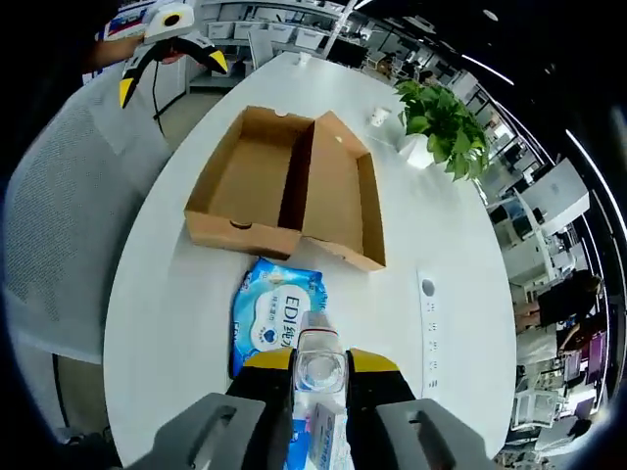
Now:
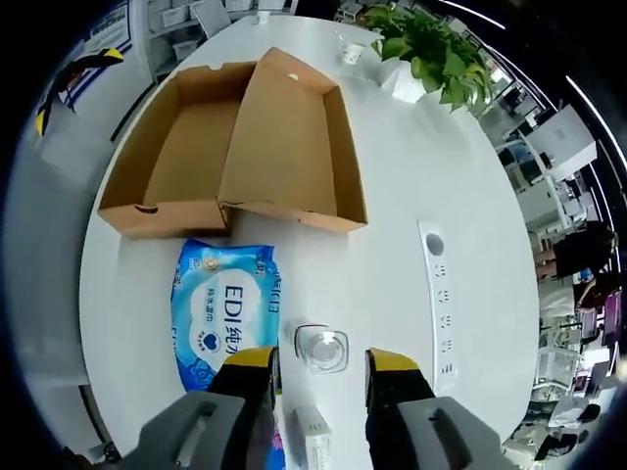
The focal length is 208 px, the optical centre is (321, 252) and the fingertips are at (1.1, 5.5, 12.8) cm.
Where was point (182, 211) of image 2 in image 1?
[271, 234]
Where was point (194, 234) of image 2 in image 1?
[259, 253]
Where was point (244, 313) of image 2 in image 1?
[298, 317]
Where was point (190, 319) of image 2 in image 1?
[254, 317]
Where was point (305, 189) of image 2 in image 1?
[346, 234]
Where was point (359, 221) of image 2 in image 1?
[381, 264]
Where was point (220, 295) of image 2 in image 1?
[282, 302]
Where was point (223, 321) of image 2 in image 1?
[282, 321]
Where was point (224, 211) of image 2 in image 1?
[299, 241]
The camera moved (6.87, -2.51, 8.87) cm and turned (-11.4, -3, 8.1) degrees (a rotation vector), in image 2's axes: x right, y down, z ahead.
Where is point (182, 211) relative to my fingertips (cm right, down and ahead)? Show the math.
In image 1: (271, 234)
Lens distortion: too large to triangulate
Depth ~ 15.7 cm
Right of the camera ~ -12.7 cm
Down from the camera ~ -3.8 cm
Offset = (right, down, depth) - fingertips = (-12.7, -3.8, 15.7) - (1.1, 5.5, 12.8) = (-13.8, -9.3, 2.9) cm
Between the fingers? no
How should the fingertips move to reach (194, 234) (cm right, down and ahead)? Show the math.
In image 1: (259, 253)
Lens distortion: too large to triangulate
Depth ~ 21.0 cm
Right of the camera ~ -14.8 cm
Down from the camera ~ -2.1 cm
Offset = (right, down, depth) - fingertips = (-14.8, -2.1, 21.0) - (1.1, 5.5, 12.8) = (-15.9, -7.6, 8.2) cm
Between the fingers? no
